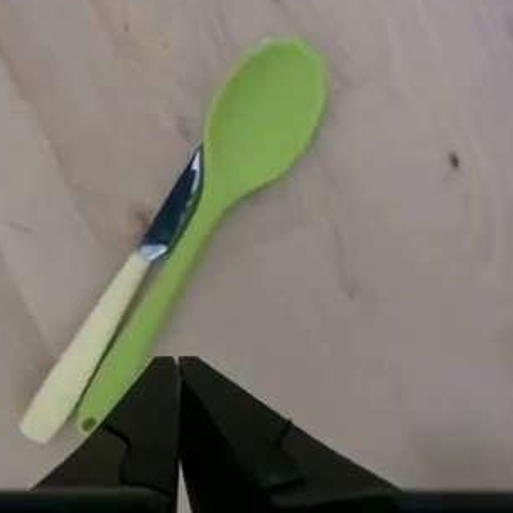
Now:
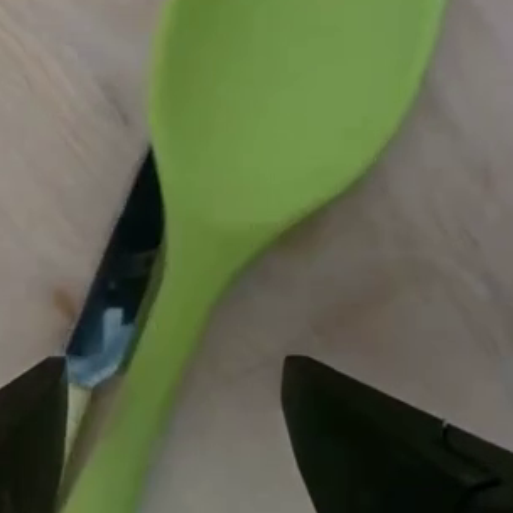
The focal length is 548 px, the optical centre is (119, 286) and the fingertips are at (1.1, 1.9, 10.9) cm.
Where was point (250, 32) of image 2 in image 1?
[250, 107]
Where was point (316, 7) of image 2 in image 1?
[276, 102]
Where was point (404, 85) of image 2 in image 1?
[305, 139]
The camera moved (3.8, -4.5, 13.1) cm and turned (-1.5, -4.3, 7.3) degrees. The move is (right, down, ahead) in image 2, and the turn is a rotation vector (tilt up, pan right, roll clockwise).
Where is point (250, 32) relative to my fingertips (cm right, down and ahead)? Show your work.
In image 1: (250, 107)
Lens distortion: small
Without the rotation = (250, 107) rotated by (1.5, 4.3, -7.3) degrees = (270, 69)
Parallax in y = 69 - 32 = 37 px
Pixels from centre = 69 - 286 = -217 px
Depth = (focal length * move down - pixels from centre * move ahead) / parallax = (548 * (-4.5) - (-217) * 13.1) / 37 = (-2466 - (-2842.7)) / 37 = 376.7 / 37 = 10.2 cm
Right of the camera = (x - centre x) * depth / focal length = (250 - 119) * 10.2 / 548 = 2.4 cm
Down from the camera = (y - centre y) * depth / focal length = (32 - 286) * 10.2 / 548 = -4.7 cm
Offset = (right, down, depth) - fingertips = (2.4, -4.7, 10.2) - (1.1, 1.9, 10.9) = (1.3, -6.6, -0.7) cm
Between the fingers? no
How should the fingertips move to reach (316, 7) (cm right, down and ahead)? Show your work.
In image 1: (276, 102)
Lens distortion: small
Without the rotation = (276, 102) rotated by (1.5, 4.3, -7.3) degrees = (297, 60)
Parallax in y = 60 - 7 = 53 px
Pixels from centre = 60 - 286 = -226 px
Depth = (focal length * move down - pixels from centre * move ahead) / parallax = (548 * (-4.5) - (-226) * 13.1) / 53 = (-2466 - (-2960.6)) / 53 = 494.6 / 53 = 9.3 cm
Right of the camera = (x - centre x) * depth / focal length = (316 - 119) * 9.3 / 548 = 3.3 cm
Down from the camera = (y - centre y) * depth / focal length = (7 - 286) * 9.3 / 548 = -4.7 cm
Offset = (right, down, depth) - fingertips = (3.3, -4.7, 9.3) - (1.1, 1.9, 10.9) = (2.2, -6.6, -1.6) cm
Between the fingers? no
